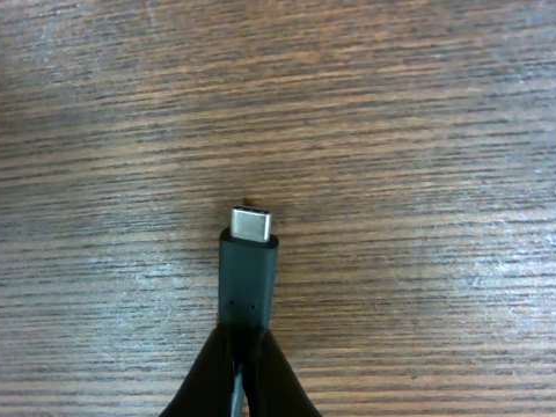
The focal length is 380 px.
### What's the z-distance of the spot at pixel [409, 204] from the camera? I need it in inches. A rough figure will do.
3

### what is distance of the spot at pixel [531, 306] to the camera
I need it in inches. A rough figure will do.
4

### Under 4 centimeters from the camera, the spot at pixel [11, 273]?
nope

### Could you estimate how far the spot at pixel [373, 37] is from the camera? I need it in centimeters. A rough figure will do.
7

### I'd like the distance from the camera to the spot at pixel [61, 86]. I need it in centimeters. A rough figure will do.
7

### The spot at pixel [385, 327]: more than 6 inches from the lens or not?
nope

